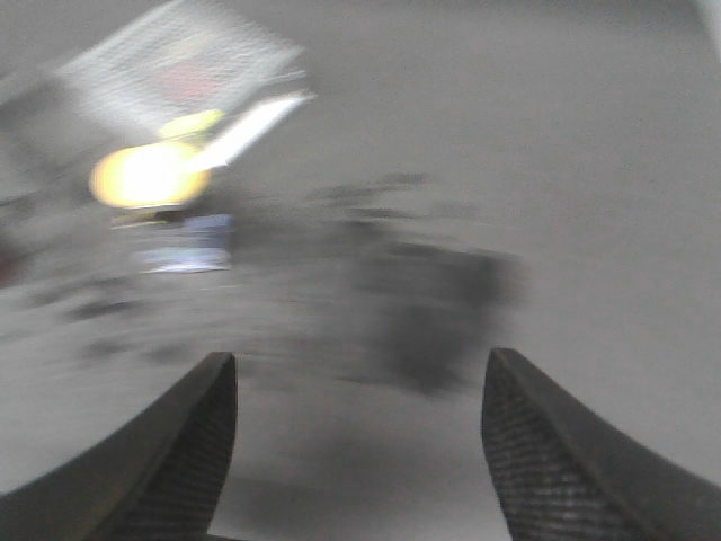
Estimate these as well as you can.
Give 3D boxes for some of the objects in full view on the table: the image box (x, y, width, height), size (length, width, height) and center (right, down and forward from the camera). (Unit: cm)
- yellow object: [158, 109, 65, 30]; [5.4, 1.7, 3.9]; [-11.6, -9.0, 36.5] cm

